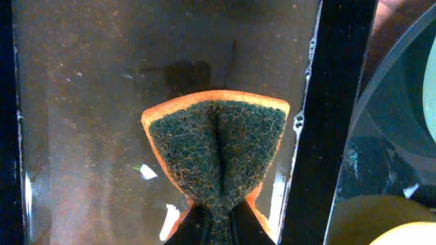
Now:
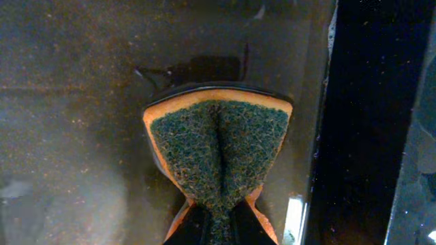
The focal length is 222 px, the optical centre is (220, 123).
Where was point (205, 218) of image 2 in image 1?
on the gripper
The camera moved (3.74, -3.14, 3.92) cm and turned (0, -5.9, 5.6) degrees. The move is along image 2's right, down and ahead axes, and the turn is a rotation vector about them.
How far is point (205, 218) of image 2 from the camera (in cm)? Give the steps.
In image 1: it moves with the camera, so can't triangulate
Depth by eye ≈ 7.3 cm
